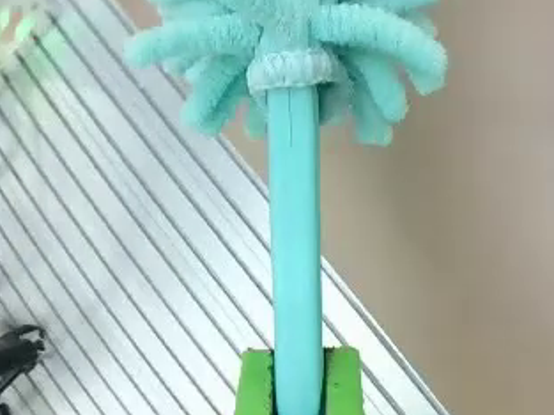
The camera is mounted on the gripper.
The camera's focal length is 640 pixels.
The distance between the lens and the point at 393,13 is 11.7 cm.
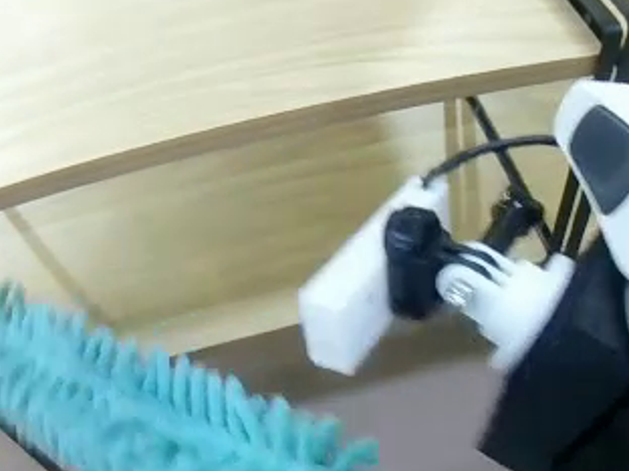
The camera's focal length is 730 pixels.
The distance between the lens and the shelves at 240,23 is 37.7 cm.
